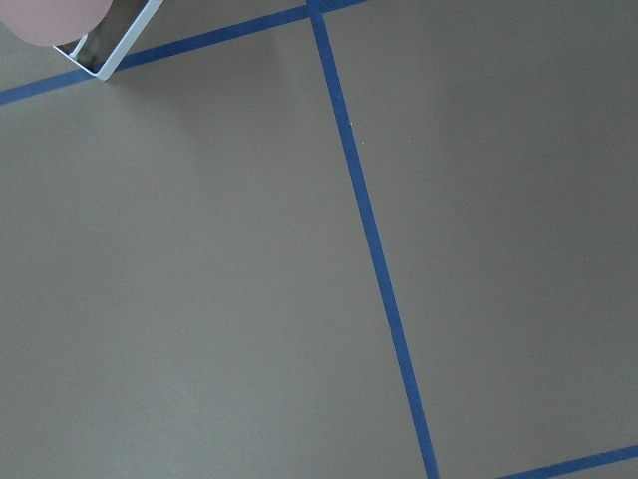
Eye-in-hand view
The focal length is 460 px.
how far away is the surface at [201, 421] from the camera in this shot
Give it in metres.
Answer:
0.378 metres from the camera.
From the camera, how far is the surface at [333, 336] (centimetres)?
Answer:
Looks like 37.0 centimetres.
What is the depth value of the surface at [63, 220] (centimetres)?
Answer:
Estimated at 36.9 centimetres.
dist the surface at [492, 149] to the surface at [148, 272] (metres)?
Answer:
Somewhere around 0.287 metres.
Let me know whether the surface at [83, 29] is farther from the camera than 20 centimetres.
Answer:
Yes.
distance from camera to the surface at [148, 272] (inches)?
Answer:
I'd say 14.6 inches.
